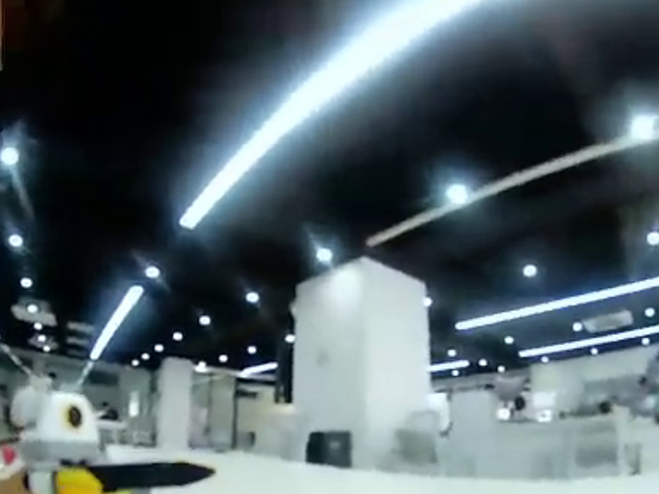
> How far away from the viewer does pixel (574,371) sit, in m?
4.48 metres
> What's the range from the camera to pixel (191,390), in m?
5.07 metres
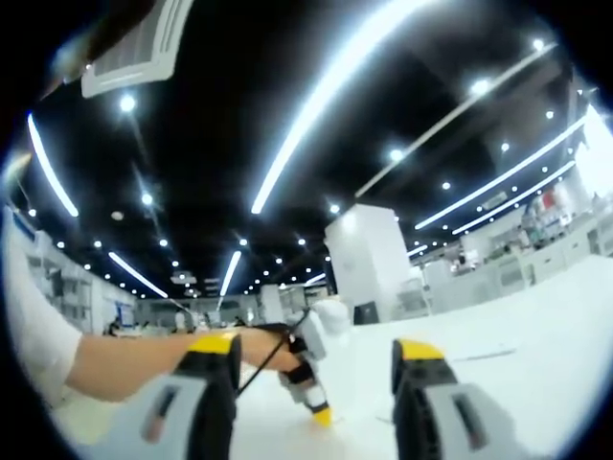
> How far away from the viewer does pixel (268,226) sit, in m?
3.76 metres
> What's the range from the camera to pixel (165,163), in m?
1.84 metres
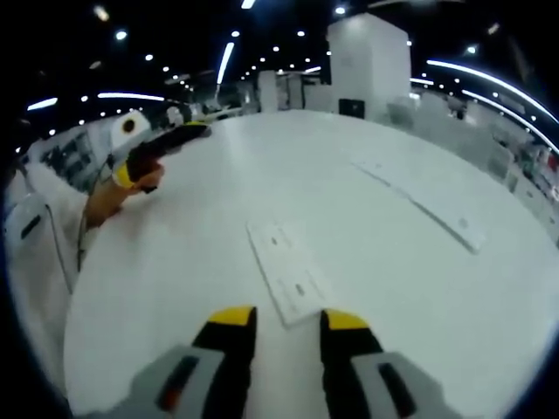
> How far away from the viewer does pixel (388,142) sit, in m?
0.48 metres
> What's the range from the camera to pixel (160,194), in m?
0.31 metres
